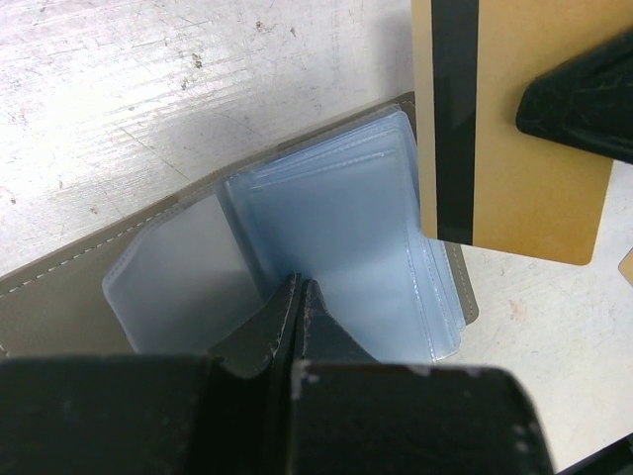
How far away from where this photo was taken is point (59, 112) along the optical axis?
119mm

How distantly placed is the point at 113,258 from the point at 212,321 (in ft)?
0.136

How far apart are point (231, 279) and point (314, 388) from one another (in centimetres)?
11.9

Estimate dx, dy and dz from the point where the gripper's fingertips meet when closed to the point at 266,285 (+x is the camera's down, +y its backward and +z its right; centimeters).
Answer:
(0.0, -0.2, -1.4)

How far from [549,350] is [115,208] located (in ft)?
0.714

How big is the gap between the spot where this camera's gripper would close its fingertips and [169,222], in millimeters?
53

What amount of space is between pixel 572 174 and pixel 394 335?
93 mm

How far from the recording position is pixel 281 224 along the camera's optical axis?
147 millimetres

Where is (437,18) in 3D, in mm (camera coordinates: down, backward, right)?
(-61, -105, 34)

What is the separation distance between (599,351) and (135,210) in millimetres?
248

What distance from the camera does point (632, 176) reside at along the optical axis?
18.9 centimetres

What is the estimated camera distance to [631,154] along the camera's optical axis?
88 mm

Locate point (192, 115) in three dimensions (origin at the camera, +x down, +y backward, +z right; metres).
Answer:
(-0.042, -0.129, -0.041)

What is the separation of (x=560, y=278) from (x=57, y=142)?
22.2 centimetres

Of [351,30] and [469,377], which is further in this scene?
[351,30]

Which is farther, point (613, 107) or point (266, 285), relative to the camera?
point (266, 285)

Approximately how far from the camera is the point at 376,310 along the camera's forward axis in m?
0.163

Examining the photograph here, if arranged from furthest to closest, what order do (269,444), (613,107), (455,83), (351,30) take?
(351,30) > (455,83) > (613,107) > (269,444)

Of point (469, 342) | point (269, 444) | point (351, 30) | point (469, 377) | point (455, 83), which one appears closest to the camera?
point (469, 377)

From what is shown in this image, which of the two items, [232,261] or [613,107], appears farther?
[232,261]

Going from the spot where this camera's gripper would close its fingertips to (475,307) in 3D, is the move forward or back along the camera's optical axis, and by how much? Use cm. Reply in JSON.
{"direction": "forward", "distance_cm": 3.3}

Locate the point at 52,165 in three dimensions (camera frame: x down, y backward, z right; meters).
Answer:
(-0.024, -0.122, -0.083)

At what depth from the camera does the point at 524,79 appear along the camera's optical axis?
3.95 inches

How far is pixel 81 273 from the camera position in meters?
0.133

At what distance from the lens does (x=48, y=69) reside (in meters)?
0.116

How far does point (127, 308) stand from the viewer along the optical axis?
0.455 ft

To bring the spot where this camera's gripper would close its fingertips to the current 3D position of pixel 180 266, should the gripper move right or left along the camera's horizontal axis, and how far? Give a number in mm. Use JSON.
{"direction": "left", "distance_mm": 43}
